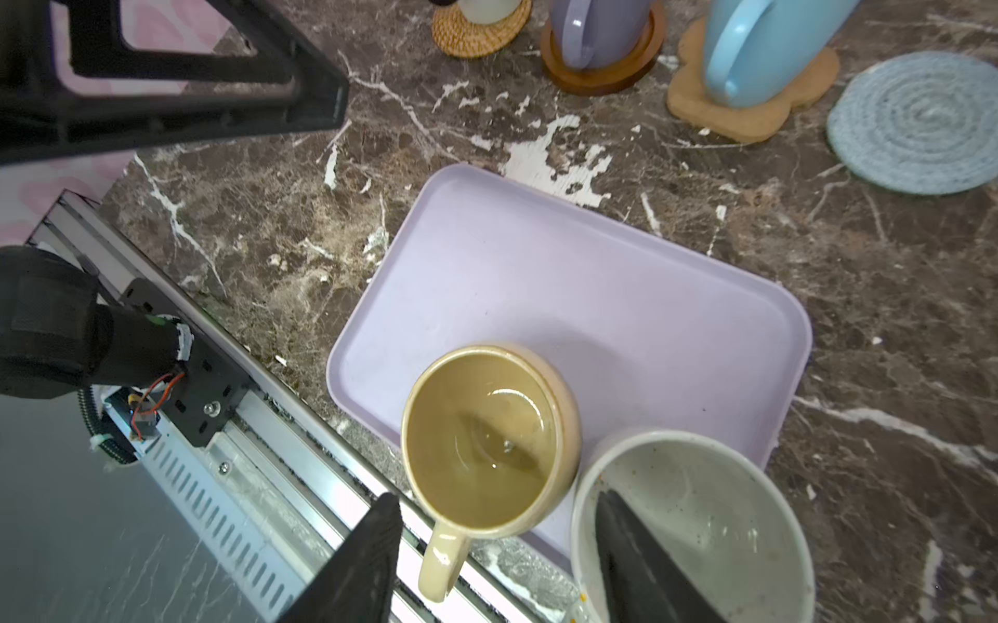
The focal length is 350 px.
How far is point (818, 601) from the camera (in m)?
0.20
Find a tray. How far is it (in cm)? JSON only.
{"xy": [673, 340], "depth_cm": 24.9}
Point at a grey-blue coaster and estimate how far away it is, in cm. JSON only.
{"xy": [895, 128], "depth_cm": 24.5}
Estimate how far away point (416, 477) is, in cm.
18.0
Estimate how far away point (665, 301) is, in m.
0.26
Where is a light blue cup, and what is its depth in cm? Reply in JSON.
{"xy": [767, 37], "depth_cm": 21.2}
